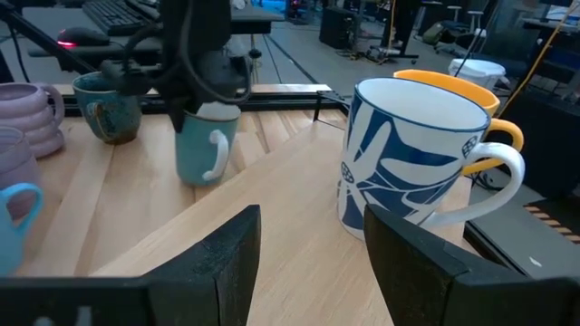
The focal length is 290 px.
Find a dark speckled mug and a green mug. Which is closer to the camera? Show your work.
Dark speckled mug: at (110, 109), depth: about 48.3 cm
Green mug: at (204, 139), depth: about 40.6 cm
Comparison: 40.6 < 48.3
Closer: green mug
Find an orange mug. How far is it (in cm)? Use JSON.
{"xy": [449, 82], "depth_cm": 28.5}
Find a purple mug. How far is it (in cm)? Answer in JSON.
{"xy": [19, 167], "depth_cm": 35.5}
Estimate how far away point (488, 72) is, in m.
2.347
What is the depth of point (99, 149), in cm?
53.0
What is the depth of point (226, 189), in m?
0.259
